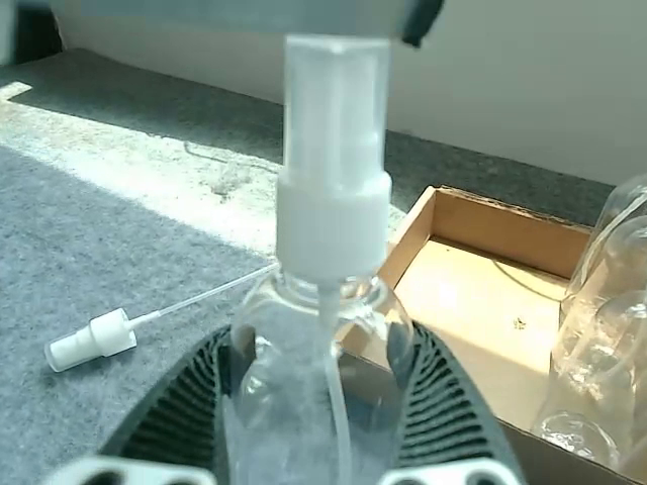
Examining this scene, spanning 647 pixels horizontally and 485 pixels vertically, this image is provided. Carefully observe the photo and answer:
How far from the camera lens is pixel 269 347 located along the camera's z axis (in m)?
0.101

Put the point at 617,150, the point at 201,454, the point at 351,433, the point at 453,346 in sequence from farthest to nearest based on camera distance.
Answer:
the point at 617,150, the point at 453,346, the point at 351,433, the point at 201,454

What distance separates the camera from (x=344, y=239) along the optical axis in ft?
0.300

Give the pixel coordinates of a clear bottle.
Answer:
(294,304)

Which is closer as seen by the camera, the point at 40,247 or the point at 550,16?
the point at 40,247

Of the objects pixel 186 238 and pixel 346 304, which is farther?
pixel 186 238

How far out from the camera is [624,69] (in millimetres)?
344

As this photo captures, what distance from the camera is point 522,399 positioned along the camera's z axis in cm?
23.2

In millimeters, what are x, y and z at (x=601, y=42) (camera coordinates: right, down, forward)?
(200, -150, 342)

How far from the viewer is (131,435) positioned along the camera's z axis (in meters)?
0.076

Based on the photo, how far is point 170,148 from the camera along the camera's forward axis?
43.0 cm

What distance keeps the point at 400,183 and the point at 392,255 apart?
14.1 centimetres

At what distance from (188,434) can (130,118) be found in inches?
18.38

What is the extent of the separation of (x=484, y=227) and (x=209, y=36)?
0.388 metres

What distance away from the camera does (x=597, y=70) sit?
35.3 cm

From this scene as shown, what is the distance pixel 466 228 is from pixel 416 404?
0.786 ft

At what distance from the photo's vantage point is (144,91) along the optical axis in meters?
0.531

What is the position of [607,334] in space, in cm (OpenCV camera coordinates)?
(14.7, 5.0, 24.7)
